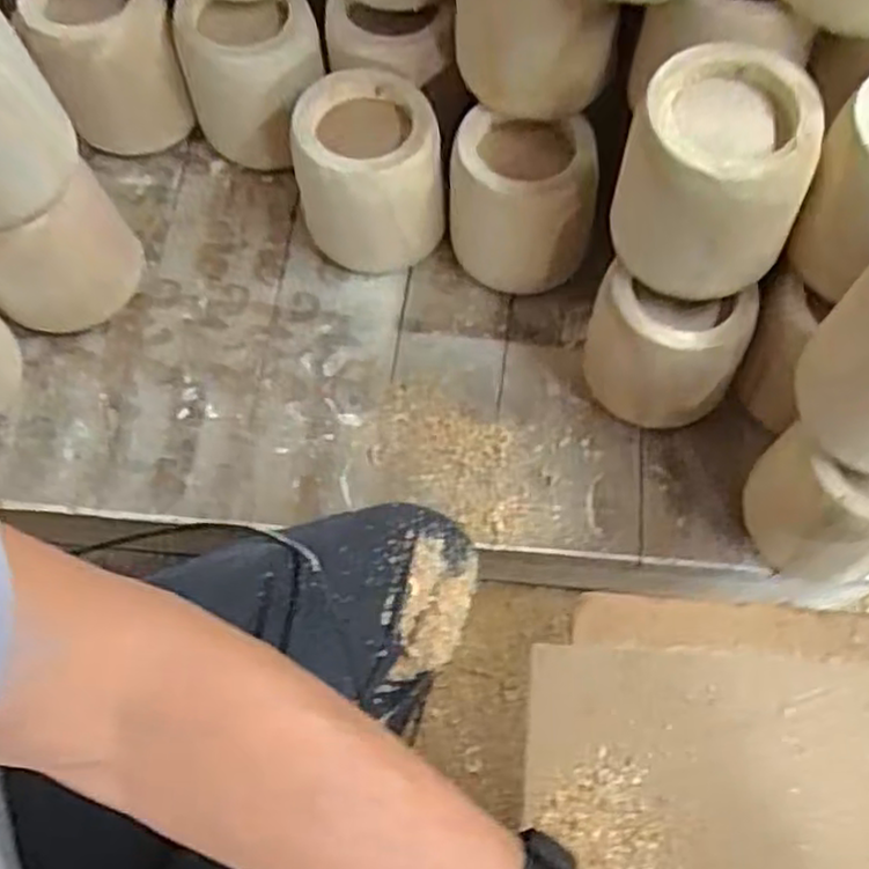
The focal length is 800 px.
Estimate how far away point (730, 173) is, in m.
0.544
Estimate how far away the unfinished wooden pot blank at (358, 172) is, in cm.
78.7
